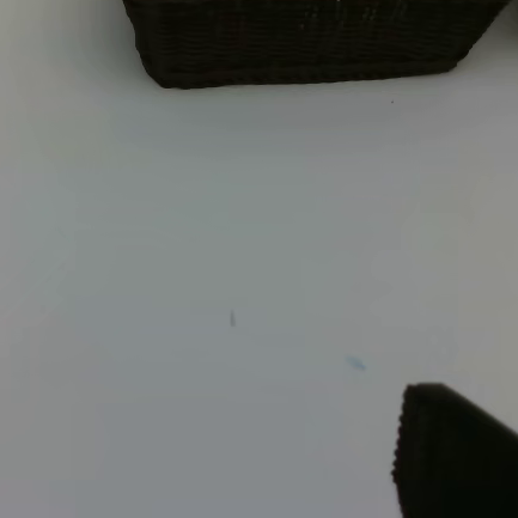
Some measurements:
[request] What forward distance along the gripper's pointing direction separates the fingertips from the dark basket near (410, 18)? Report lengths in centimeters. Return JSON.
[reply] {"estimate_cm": 36.8}
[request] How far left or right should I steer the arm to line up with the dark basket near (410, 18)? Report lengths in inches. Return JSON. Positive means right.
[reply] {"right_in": 6.1}
